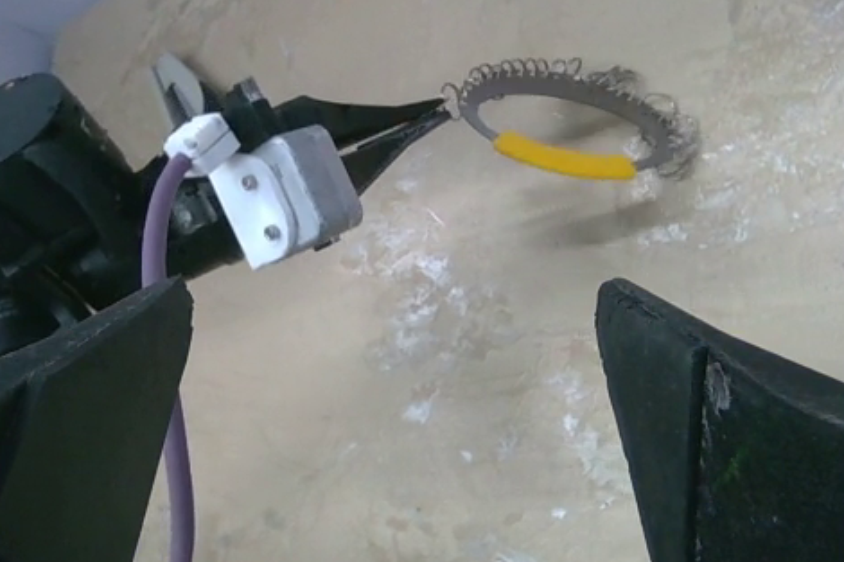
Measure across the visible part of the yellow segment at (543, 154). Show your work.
True span ~ 8.0 cm
Opposite edges: (494, 144), (634, 174)
Span in pixels = sqrt((634 - 494)**2 + (174 - 144)**2) = 143 px
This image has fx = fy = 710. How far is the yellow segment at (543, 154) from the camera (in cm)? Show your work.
Depth = focal length * true span / span in pixels = 710 * 8.0 / 143 = 39.7 cm
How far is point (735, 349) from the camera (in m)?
0.102
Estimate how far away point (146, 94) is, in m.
0.789
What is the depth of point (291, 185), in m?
0.250
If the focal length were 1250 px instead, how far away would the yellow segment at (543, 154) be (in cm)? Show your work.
Depth = focal length * true span / span in pixels = 1250 * 8.0 / 143 = 69.9 cm
